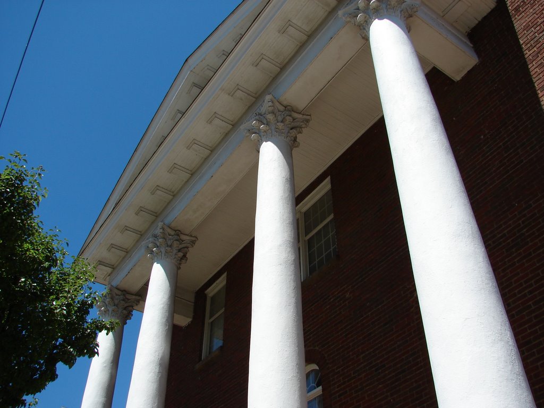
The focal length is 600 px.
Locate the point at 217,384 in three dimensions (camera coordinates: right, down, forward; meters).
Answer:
(-1.47, 4.83, 15.90)

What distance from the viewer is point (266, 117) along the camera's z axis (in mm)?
11727

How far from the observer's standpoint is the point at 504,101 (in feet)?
34.6

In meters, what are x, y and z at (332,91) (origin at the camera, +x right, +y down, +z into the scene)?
(1.34, -2.52, 13.27)

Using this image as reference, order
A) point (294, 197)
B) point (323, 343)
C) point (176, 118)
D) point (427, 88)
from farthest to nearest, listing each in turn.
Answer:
point (176, 118) → point (323, 343) → point (294, 197) → point (427, 88)

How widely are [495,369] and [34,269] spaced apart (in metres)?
7.94

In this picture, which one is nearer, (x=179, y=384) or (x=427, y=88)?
(x=427, y=88)

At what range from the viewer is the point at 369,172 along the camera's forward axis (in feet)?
43.6

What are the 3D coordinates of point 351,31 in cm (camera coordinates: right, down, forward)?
(144, -312, 1075)

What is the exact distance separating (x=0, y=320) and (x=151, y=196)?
5.94 metres

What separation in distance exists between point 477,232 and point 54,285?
24.7ft

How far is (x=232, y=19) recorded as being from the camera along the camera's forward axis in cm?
1474

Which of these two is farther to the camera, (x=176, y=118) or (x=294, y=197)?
(x=176, y=118)

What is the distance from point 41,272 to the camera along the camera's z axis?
1066 cm

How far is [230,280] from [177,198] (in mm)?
3694

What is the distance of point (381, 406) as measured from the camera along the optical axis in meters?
10.3

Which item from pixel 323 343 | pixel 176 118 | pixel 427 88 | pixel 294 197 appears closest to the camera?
pixel 427 88

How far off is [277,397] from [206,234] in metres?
10.0

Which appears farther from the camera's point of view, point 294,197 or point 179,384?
point 179,384

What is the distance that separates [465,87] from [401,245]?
3299mm

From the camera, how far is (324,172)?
49.2ft

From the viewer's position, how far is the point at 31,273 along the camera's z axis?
407 inches

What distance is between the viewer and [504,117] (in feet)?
34.1
